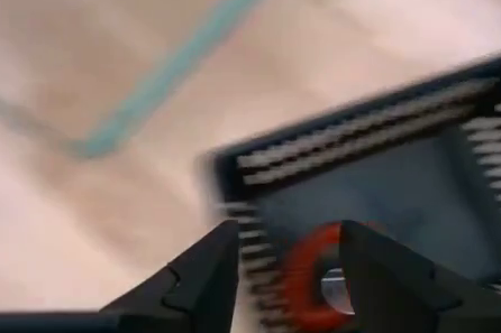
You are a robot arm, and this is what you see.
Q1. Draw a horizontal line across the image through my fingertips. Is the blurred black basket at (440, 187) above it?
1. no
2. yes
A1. 2

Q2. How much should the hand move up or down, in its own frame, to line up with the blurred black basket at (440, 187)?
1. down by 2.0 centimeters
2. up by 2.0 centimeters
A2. 1

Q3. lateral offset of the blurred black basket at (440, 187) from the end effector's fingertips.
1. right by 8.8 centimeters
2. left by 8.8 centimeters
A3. 1

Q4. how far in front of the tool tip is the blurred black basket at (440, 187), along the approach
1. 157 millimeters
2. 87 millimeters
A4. 2

